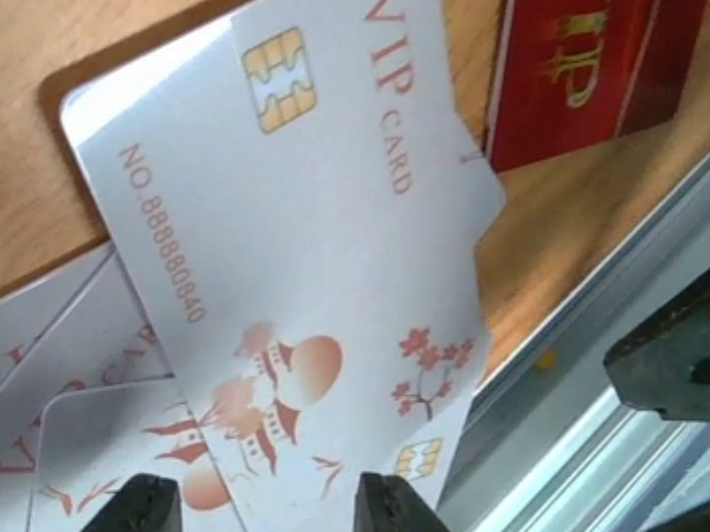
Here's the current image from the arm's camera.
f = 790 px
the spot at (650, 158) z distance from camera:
16.7 centimetres
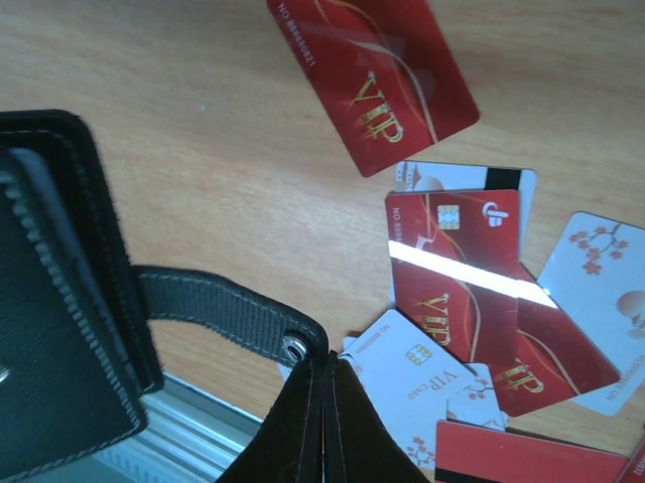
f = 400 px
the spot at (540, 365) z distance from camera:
17.8 centimetres
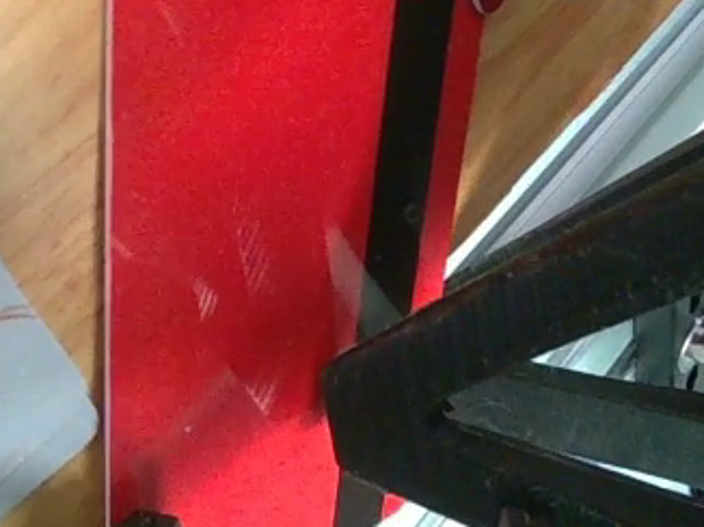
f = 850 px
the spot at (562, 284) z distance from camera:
8.8 centimetres
